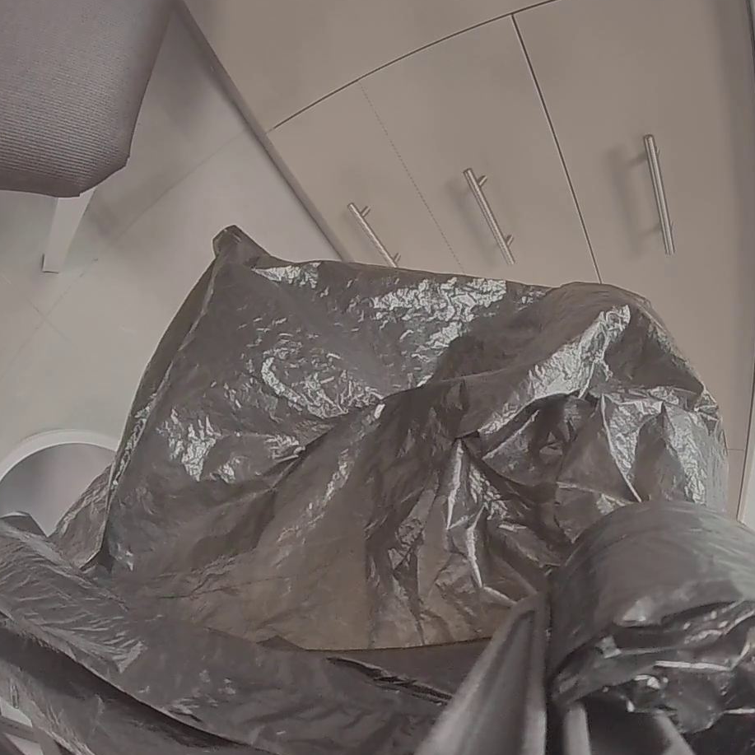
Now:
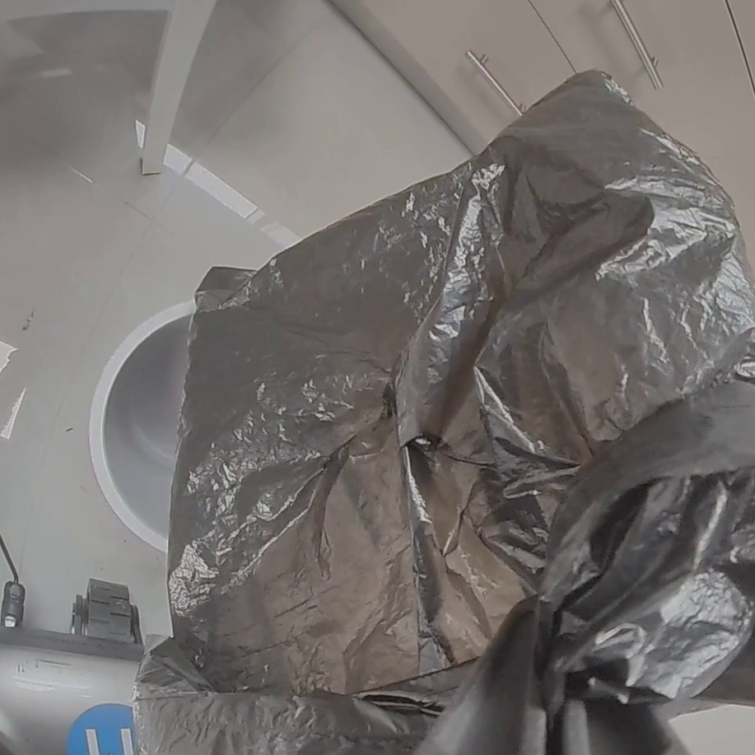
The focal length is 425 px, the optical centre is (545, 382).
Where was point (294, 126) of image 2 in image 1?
[188, 243]
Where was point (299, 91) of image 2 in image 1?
[199, 209]
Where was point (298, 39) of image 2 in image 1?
[208, 156]
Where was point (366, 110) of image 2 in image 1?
[260, 234]
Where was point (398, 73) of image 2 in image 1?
[297, 199]
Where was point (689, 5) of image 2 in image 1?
[540, 196]
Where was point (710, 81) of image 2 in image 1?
[558, 261]
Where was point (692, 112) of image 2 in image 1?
[542, 285]
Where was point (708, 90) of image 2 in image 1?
[556, 268]
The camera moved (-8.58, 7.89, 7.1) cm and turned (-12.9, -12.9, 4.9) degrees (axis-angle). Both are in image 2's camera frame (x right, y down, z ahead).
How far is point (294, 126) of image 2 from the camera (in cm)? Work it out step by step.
Match in image 1: (188, 243)
Lens distortion: too large to triangulate
Depth by eye ~ 52.1 cm
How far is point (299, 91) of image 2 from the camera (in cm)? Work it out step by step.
Match in image 1: (199, 209)
Lens distortion: too large to triangulate
Depth by eye ~ 51.4 cm
